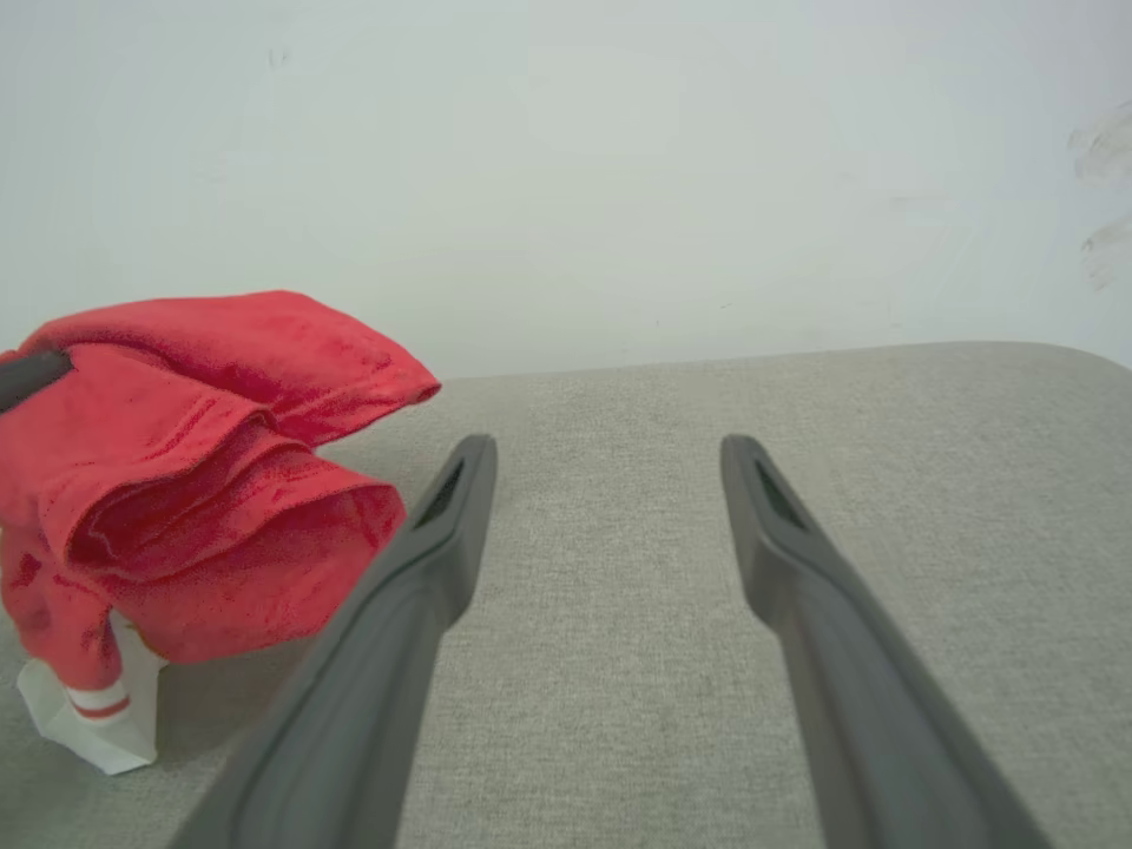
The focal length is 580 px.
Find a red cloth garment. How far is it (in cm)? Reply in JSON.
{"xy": [165, 502], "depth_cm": 17.8}
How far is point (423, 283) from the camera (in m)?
0.581
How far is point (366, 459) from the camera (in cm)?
35.8
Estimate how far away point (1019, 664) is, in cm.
20.6
